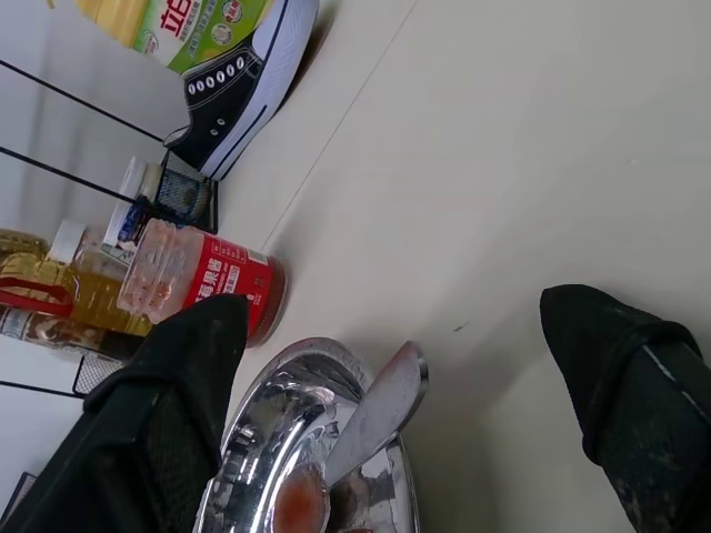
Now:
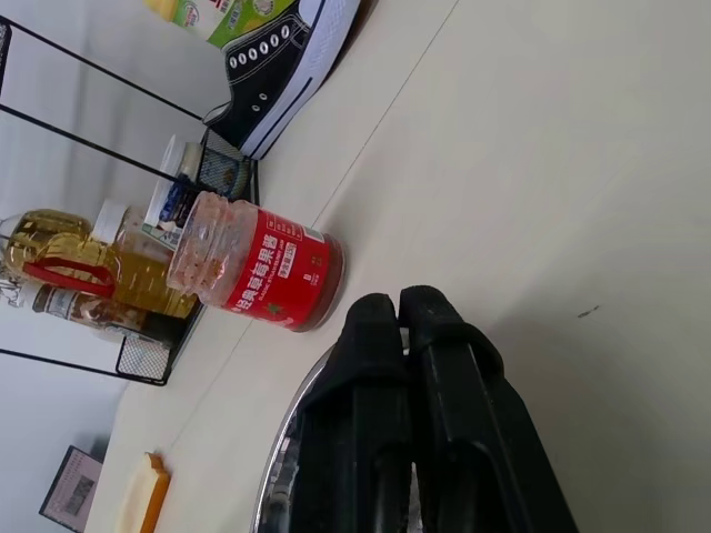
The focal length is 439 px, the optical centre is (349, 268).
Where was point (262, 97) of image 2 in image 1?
[220, 122]
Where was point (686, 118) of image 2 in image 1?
[538, 166]
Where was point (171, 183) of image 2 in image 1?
[130, 205]
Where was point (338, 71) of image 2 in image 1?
[291, 100]
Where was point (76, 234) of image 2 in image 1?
[32, 254]
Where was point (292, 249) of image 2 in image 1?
[236, 271]
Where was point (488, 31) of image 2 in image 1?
[409, 77]
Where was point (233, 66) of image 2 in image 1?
[192, 92]
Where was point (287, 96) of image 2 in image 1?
[243, 122]
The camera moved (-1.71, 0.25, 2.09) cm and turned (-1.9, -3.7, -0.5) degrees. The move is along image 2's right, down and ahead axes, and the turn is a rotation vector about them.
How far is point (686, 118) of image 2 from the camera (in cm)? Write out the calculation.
In image 1: (538, 166)
Lens distortion: small
Corrected for the turn = (538, 166) rotated by (1.9, 3.7, 0.5) degrees = (575, 149)
Shift in x = 575 − 686 = -111 px
Pixels from centre = 575 − 349 = 226 px
Depth = (focal length × move right − pixels from centre × move ahead) ÷ shift = (439 × (-1.71) − 226 × 2.09) ÷ (-111) = (-750.69 − 472.34) ÷ (-111) = -1223.03 ÷ (-111) = 11.0 cm
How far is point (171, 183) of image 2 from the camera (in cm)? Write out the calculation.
In image 1: (130, 205)
Lens distortion: small
Corrected for the turn = (130, 205) rotated by (1.9, 3.7, 0.5) degrees = (164, 190)
Shift in x = 164 − 171 = -7 px, too small to triangulate
Depth by eye ≈ 47.4 cm
